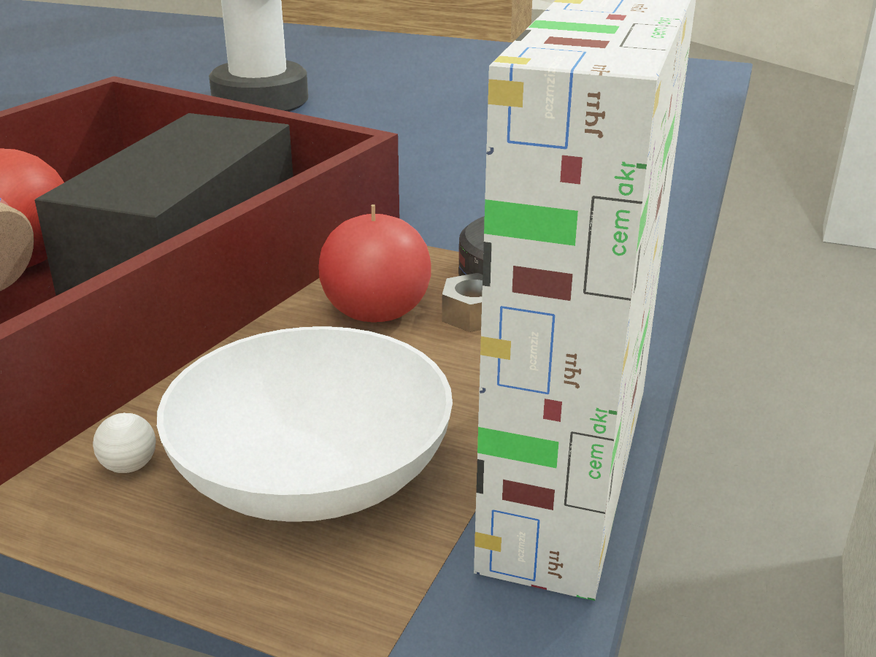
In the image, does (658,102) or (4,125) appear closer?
(658,102)

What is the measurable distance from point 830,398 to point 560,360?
1674 mm

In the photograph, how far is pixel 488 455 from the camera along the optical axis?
1.288 ft

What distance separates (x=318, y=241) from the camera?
66.5 cm

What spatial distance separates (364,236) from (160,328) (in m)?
0.133

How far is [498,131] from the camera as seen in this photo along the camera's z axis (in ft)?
1.061

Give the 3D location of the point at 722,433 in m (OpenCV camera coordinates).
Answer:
(0.525, 0.194, 1.769)

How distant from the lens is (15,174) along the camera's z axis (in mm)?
636

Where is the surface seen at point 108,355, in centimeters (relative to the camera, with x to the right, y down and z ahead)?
(-17.9, 1.5, 52.1)

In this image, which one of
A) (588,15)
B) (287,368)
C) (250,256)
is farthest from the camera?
(250,256)

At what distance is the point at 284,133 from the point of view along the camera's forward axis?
0.728 meters

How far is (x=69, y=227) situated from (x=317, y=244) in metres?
0.161

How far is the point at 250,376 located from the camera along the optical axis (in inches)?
20.57

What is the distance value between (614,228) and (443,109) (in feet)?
2.353

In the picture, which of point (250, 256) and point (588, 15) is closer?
point (588, 15)

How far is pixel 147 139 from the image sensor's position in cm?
70.3

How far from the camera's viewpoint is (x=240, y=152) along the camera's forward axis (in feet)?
2.228

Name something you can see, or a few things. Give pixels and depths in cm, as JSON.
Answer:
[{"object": "bowl", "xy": [305, 421], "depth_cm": 52.1}, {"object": "ball", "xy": [124, 442], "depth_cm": 47.2}]
